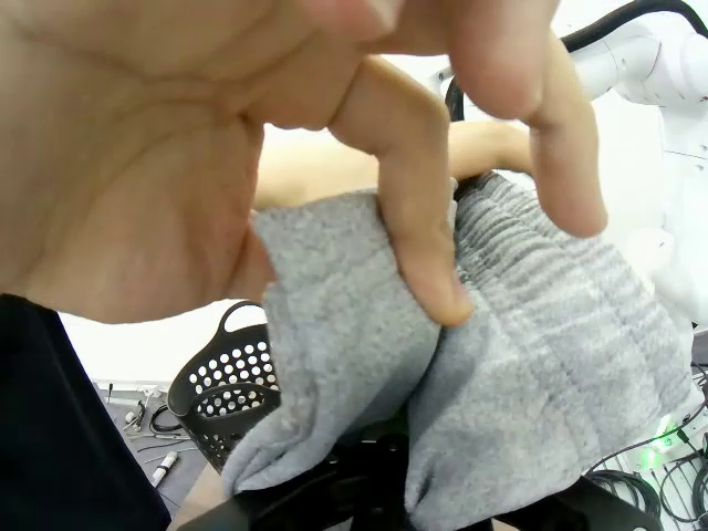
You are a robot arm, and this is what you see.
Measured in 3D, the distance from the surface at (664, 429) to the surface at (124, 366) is 1.389 m.
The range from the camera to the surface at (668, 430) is 0.530 m.
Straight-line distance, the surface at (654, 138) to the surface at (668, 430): 1.470 m.
